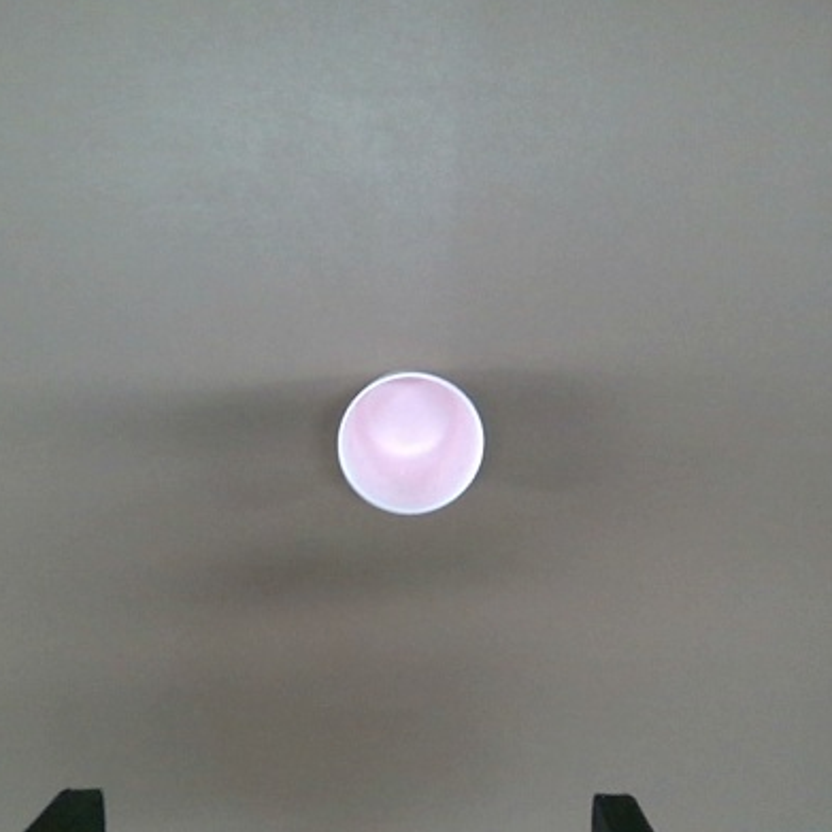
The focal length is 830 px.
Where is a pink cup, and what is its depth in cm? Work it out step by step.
Pixel: (409, 441)
Endpoints: (337, 444), (484, 444)
Span in pixels = 484 − 337 = 147 px
True span ≈ 8.8 cm
Depth = focal length × true span / span in pixels = 830 × 8.8 / 147 = 49.7 cm
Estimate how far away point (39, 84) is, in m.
0.446
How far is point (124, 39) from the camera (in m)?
0.442
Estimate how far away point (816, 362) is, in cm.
52.1
